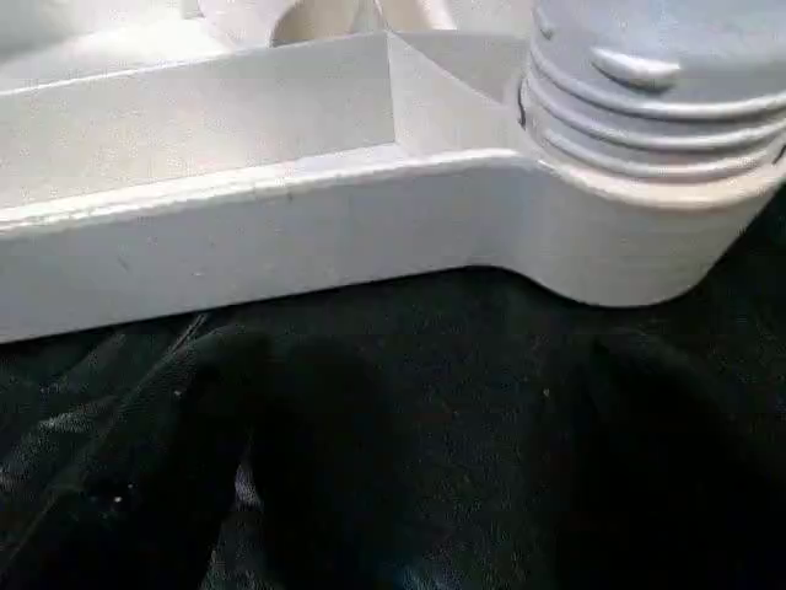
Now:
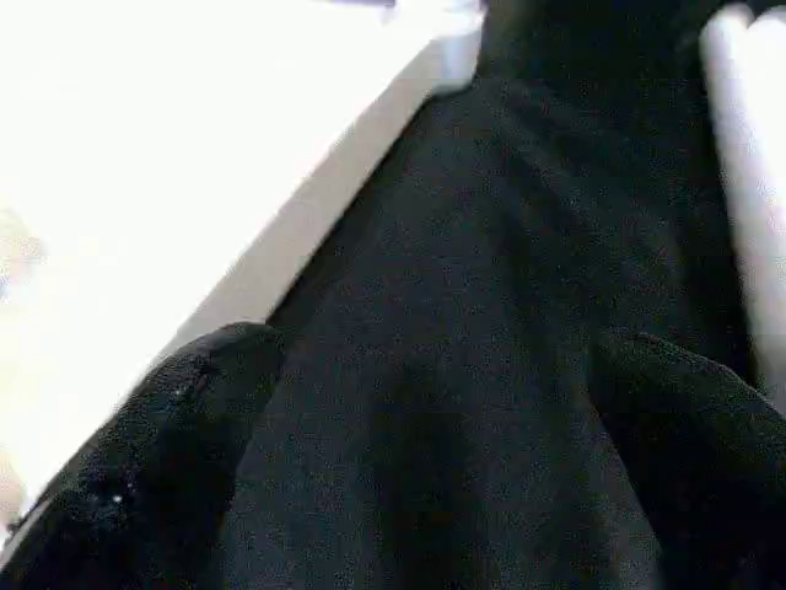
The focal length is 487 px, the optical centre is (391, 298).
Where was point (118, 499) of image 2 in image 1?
on the gripper
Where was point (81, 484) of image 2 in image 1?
on the gripper
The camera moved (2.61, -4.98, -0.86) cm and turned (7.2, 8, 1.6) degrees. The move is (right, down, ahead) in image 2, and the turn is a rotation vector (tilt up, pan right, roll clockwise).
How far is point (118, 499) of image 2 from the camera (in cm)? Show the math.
Same point in image 1: it moves with the camera, so can't triangulate
Depth by eye ≈ 5.5 cm
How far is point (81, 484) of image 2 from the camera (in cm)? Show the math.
Same point in image 1: it moves with the camera, so can't triangulate
Depth by eye ≈ 5.6 cm
